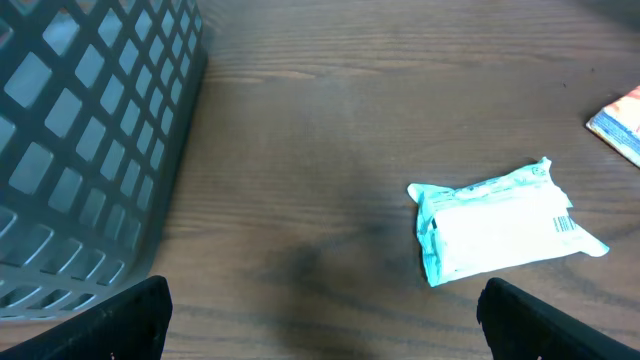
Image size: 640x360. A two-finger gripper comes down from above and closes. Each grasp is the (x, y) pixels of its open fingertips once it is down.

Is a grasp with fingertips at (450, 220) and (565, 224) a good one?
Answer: No

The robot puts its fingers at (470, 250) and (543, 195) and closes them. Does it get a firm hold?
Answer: No

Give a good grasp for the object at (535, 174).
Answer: [[471, 182], [522, 276]]

